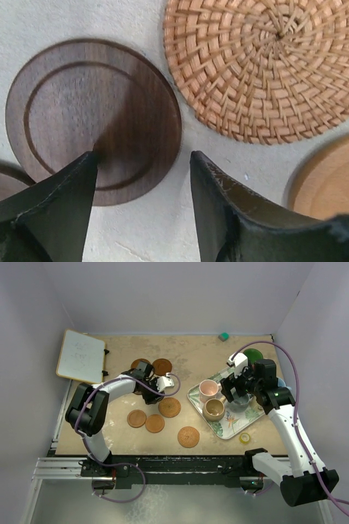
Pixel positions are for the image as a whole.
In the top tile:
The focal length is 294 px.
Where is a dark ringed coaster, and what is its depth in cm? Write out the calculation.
Pixel: (93, 118)
Edge pixels: (12, 85), (178, 154)
Size in the image = sqrt((178 - 12)^2 + (154 - 85)^2) = 180 px
Physical size: about 9.0 cm
Distance from the camera = focal length * physical size / size in the image = 294 * 9.0 / 180 = 14.7 cm
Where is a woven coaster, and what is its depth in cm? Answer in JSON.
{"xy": [283, 32], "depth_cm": 13.1}
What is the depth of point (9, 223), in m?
0.063
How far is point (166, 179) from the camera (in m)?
0.161
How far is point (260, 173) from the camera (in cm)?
15.8
